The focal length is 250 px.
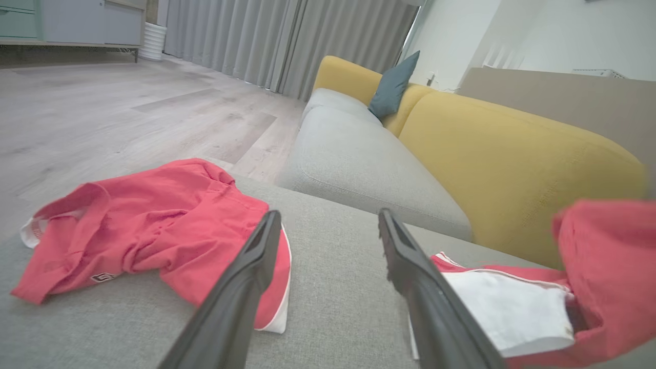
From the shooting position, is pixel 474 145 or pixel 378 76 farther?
pixel 378 76

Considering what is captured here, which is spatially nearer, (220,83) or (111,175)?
(111,175)

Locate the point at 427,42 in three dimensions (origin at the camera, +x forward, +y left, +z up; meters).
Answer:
(2.505, -1.003, 1.562)

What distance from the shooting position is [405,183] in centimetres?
74.0

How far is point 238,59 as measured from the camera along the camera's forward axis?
3311mm

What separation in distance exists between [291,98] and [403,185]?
321.1cm

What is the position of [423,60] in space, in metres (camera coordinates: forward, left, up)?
(2.457, -0.944, 1.346)

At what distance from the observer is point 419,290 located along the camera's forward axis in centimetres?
7.0

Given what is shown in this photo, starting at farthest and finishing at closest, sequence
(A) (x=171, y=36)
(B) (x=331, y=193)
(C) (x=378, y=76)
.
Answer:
1. (A) (x=171, y=36)
2. (C) (x=378, y=76)
3. (B) (x=331, y=193)

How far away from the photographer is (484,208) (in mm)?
756

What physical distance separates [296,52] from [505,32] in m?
2.499

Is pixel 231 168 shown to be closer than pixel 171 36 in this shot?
Yes

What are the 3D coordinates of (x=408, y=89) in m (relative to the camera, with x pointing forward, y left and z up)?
(1.757, -0.562, 0.750)

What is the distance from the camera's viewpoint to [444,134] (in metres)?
1.118

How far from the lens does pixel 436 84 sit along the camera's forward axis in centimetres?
203.6

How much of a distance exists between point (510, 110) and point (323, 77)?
217.6cm

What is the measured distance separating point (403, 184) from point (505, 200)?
287 millimetres

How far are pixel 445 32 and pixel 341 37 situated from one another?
1510 mm

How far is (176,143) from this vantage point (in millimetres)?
1244

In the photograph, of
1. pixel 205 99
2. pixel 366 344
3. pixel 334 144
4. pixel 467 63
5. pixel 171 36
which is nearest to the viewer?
pixel 366 344

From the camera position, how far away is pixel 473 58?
5.367 ft

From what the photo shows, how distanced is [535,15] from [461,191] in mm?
1550

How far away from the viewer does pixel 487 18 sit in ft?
5.180
